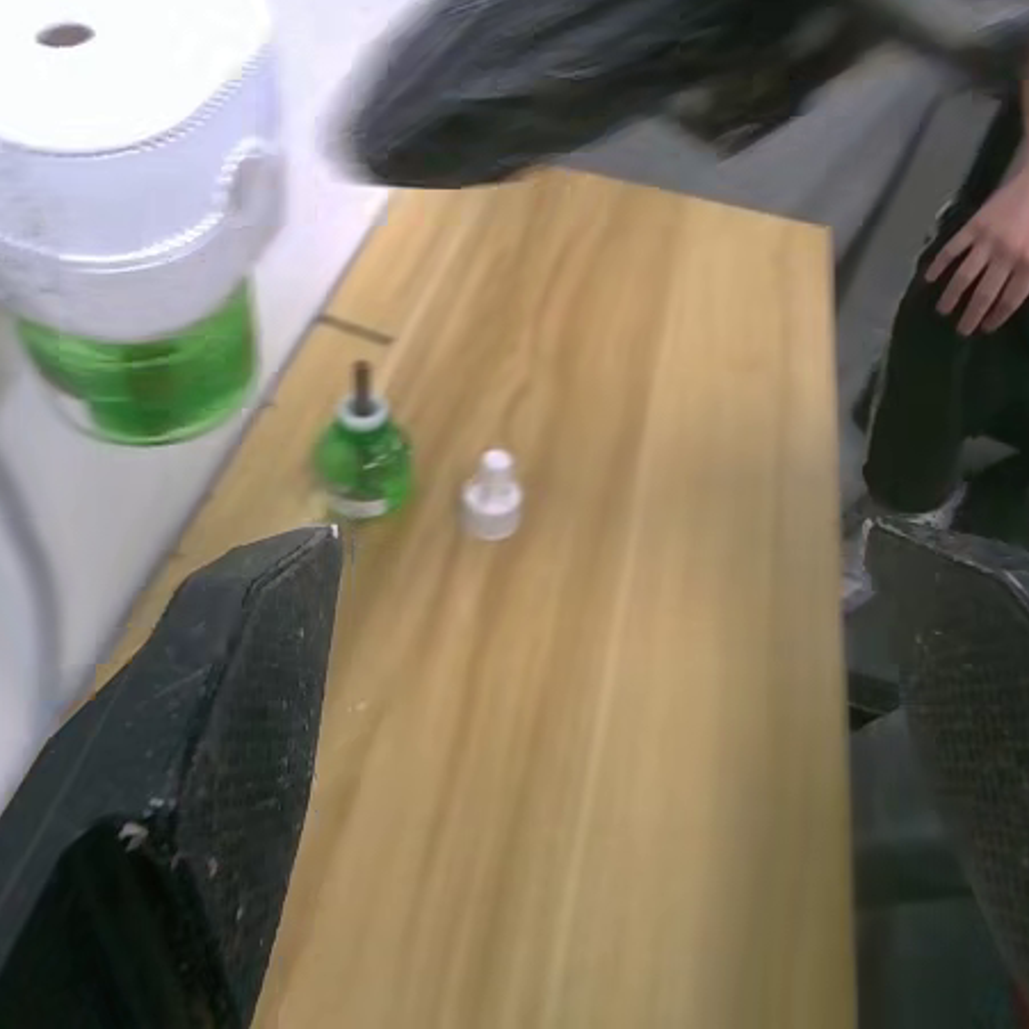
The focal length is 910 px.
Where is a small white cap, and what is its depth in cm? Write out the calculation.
Pixel: (491, 493)
Opposite edges: (461, 491), (524, 498)
Size in the image = sqrt((524 - 461)^2 + (498 - 491)^2) = 63 px
Real size ≈ 2.8 cm
Distance = focal length * real size / size in the image = 910 * 2.8 / 63 = 40.4 cm
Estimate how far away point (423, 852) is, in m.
0.309
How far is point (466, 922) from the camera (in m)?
0.295
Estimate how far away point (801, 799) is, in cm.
33.4
